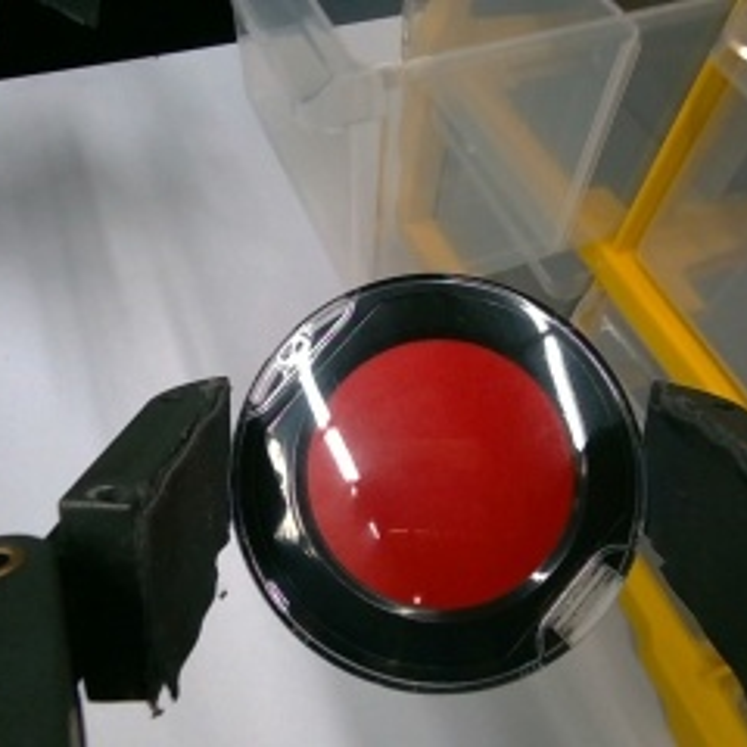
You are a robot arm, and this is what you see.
<question>Does the width of the round red-centred disc exceed 0.02 meters? Yes or no?</question>
<answer>Yes</answer>
